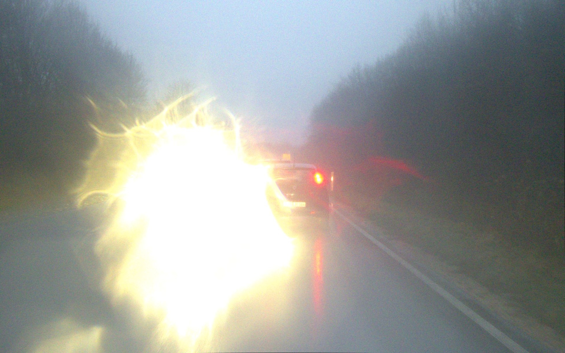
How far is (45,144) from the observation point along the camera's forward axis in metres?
43.5

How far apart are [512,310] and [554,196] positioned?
62.9ft

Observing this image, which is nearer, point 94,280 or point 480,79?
point 94,280

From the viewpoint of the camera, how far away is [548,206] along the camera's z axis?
27.9m

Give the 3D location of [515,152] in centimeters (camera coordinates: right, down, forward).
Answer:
(825, -70, 3539)

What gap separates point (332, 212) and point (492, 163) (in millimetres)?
16058

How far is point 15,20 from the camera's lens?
3294cm

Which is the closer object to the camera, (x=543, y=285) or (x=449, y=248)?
(x=543, y=285)

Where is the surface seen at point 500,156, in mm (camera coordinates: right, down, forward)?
(7397, -552, 33987)

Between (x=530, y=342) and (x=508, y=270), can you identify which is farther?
(x=508, y=270)

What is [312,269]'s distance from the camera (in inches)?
896

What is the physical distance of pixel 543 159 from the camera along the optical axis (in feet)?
108

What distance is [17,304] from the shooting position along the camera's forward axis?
10684 millimetres

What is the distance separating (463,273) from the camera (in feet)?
45.6

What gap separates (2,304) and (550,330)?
18.4 feet

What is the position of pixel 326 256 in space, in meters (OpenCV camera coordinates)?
(1.02, 1.87, 22.68)

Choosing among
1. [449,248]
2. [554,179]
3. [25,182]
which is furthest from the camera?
[25,182]

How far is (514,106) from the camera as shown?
36372 mm

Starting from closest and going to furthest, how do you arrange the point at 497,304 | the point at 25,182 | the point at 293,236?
1. the point at 497,304
2. the point at 293,236
3. the point at 25,182

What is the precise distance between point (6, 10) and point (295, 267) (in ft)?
50.5

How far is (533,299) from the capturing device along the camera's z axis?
432 inches

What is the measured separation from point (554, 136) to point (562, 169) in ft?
12.3

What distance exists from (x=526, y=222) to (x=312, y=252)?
28.1 ft
